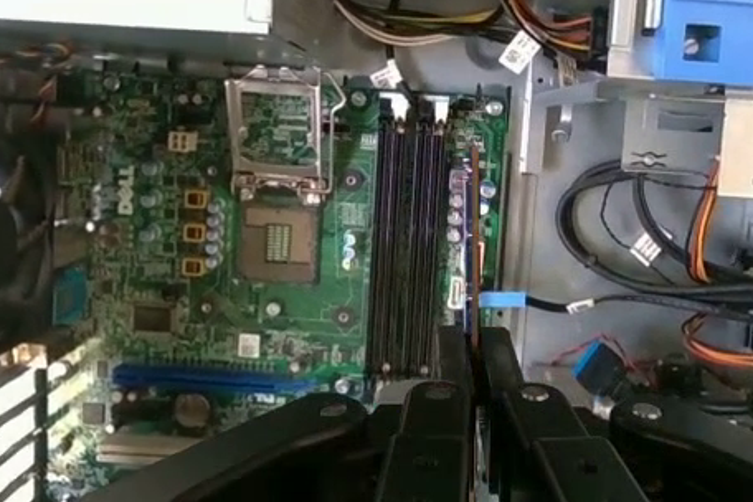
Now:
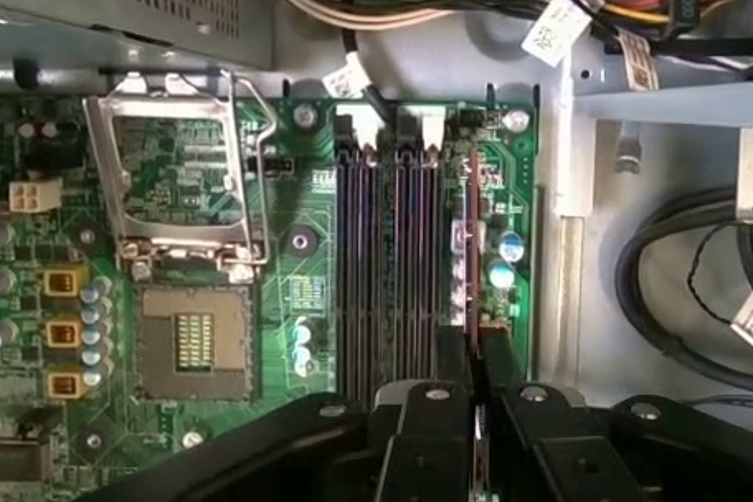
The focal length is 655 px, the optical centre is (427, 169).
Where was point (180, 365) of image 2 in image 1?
[267, 259]
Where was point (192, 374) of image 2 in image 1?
[275, 264]
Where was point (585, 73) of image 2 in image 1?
[540, 79]
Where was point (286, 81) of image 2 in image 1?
[346, 76]
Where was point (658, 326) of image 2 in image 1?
[582, 248]
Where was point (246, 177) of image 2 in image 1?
[321, 136]
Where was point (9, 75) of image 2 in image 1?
[163, 63]
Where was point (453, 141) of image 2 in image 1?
[453, 119]
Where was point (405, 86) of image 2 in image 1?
[424, 82]
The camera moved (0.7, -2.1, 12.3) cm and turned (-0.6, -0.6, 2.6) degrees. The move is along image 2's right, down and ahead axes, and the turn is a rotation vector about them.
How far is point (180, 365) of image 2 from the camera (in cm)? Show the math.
Match in image 1: (267, 259)
Lens distortion: small
Without the rotation = (267, 259) rotated by (0.6, 0.6, -2.6) degrees = (279, 259)
Disparity in y = 259 − 365 = -106 px
Pixels from centre = 259 − 169 = 90 px
Depth = (focal length × move down − pixels from centre × move ahead) ÷ disparity = (655 × (-2.1) − 90 × 12.3) ÷ (-106) = (-1375.5 − 1107) ÷ (-106) = -2482.5 ÷ (-106) = 23.4 cm
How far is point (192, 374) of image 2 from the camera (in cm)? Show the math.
Match in image 1: (275, 264)
Lens distortion: small
Without the rotation = (275, 264) rotated by (0.6, 0.6, -2.6) degrees = (287, 263)
Disparity in y = 263 − 374 = -111 px
Pixels from centre = 263 − 169 = 94 px
Depth = (focal length × move down − pixels from centre × move ahead) ÷ disparity = (655 × (-2.1) − 94 × 12.3) ÷ (-111) = (-1375.5 − 1156.2) ÷ (-111) = -2531.7 ÷ (-111) = 22.8 cm
